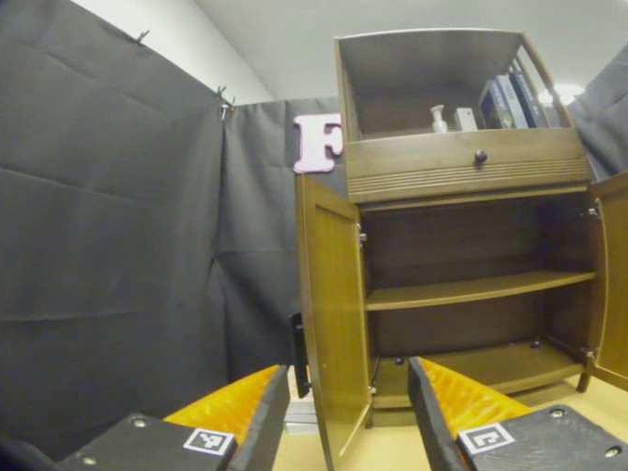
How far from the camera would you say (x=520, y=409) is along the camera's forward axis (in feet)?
0.259

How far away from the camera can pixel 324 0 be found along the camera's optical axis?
1599mm

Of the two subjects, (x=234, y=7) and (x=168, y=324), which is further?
(x=234, y=7)

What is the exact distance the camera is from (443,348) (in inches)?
33.92

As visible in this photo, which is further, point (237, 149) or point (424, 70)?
point (237, 149)

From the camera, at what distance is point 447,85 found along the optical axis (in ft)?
3.023

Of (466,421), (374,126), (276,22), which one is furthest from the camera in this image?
(276,22)

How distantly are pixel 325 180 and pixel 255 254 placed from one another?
0.494 m

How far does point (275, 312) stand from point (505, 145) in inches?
41.83

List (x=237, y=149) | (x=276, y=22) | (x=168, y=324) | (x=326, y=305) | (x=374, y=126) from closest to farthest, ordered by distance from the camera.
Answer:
(x=326, y=305)
(x=168, y=324)
(x=374, y=126)
(x=237, y=149)
(x=276, y=22)

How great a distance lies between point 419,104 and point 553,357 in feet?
3.709

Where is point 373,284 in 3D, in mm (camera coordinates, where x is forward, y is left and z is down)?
(914, -185, 177)

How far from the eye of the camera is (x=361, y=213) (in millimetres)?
675

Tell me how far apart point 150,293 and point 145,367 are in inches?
10.70

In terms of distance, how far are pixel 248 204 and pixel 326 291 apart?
94.5cm

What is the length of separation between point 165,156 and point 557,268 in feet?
4.681

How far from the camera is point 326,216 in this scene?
459 millimetres

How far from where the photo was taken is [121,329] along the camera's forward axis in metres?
0.692

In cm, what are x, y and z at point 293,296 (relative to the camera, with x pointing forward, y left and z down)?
(120.5, 8.7, 28.6)

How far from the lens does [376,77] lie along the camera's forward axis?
0.953 meters

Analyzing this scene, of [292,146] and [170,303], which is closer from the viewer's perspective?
[170,303]

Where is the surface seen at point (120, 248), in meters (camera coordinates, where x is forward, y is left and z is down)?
(0.760, 0.588, 0.051)

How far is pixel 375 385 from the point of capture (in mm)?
688
